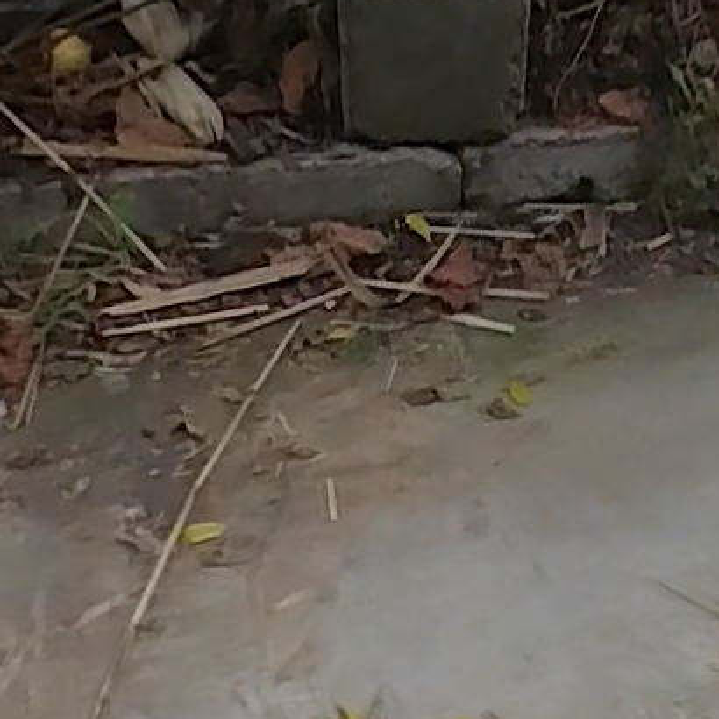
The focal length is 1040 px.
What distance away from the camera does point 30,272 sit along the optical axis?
1.274 metres

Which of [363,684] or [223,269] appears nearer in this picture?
[363,684]

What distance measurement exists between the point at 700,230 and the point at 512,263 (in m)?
0.250

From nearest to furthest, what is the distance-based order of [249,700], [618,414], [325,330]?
[249,700]
[618,414]
[325,330]

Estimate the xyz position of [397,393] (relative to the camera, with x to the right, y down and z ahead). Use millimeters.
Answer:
(40, 36, 1091)

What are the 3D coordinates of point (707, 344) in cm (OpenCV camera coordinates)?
(38.3, -1.6, 113.4)

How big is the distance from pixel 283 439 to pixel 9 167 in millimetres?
507

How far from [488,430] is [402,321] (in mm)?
201

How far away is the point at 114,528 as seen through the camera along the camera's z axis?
943 millimetres

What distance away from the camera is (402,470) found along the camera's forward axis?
1.000 m

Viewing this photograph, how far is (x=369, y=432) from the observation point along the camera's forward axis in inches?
41.12

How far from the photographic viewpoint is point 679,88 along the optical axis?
1244 millimetres

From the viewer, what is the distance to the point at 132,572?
897mm

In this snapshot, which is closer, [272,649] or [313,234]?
[272,649]

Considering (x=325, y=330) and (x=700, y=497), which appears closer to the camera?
(x=700, y=497)

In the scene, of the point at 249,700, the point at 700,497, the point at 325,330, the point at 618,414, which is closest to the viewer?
the point at 249,700

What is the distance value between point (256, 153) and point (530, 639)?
0.713 metres

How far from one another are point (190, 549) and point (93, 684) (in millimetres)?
146

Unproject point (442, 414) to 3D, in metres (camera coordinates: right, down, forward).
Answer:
(0.085, 0.056, 1.054)

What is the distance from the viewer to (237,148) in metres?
1.295

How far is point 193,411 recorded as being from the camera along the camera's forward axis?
1059 mm

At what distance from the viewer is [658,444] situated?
39.88 inches

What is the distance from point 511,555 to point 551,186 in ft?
1.852
